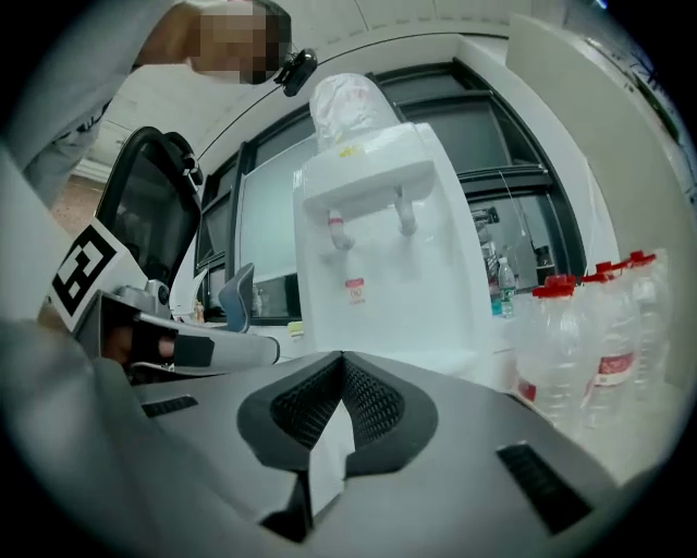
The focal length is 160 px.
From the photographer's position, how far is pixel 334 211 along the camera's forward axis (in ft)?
0.858

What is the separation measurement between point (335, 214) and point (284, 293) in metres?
1.158

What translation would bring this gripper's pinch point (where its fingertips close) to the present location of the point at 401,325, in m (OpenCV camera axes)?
(0.095, 0.029, 0.142)

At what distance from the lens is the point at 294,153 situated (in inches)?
50.58

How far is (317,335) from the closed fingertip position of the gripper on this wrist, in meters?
0.183

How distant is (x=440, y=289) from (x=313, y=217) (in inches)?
10.27

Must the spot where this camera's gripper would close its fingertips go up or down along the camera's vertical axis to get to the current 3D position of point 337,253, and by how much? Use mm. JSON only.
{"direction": "up", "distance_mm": 92}

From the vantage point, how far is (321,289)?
295 mm

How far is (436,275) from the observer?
23.4 centimetres

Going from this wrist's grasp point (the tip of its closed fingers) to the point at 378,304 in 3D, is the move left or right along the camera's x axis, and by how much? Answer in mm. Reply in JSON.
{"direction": "right", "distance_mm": 60}

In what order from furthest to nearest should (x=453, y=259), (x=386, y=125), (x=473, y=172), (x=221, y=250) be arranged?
(x=221, y=250) → (x=473, y=172) → (x=386, y=125) → (x=453, y=259)

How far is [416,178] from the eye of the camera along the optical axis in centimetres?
24.3

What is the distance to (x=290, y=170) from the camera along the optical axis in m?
1.280

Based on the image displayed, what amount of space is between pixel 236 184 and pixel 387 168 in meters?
1.911

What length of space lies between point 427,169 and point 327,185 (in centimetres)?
18.0

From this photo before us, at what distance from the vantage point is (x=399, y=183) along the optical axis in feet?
0.846

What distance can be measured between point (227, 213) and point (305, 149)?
113.0 cm

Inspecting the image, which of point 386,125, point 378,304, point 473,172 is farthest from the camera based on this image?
point 473,172

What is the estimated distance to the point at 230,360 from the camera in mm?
89

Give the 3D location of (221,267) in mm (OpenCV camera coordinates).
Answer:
(-1358, -70, 1548)

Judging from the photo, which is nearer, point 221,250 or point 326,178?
point 326,178

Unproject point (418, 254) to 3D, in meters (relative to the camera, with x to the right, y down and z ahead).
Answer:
(0.115, -0.031, 0.249)

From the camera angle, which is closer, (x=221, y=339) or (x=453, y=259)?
(x=221, y=339)

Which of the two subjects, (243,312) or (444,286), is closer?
(444,286)

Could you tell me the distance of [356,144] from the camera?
0.274 metres

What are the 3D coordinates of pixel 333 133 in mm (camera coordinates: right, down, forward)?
(-35, -392, 378)

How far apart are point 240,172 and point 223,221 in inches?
23.11
